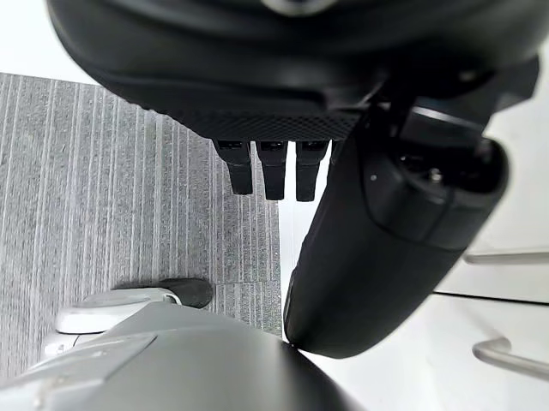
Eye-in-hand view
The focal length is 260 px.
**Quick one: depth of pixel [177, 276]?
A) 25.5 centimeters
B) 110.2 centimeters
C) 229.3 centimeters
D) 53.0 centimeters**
D) 53.0 centimeters

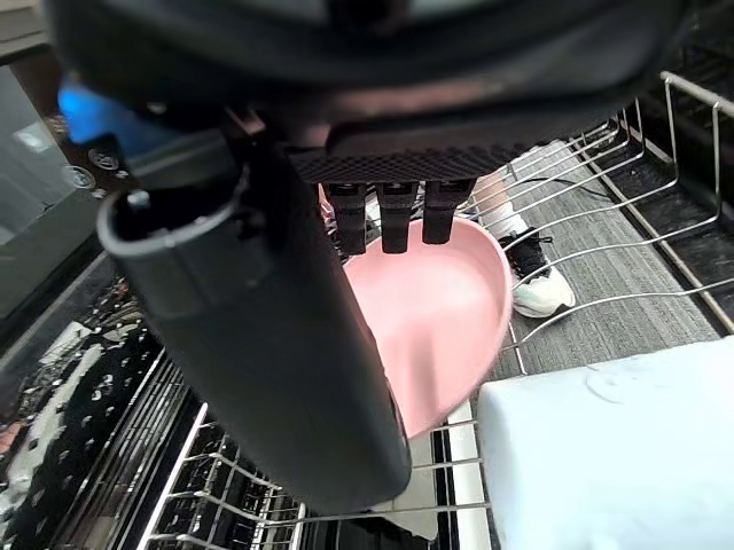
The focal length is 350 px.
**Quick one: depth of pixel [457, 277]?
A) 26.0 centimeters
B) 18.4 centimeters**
A) 26.0 centimeters

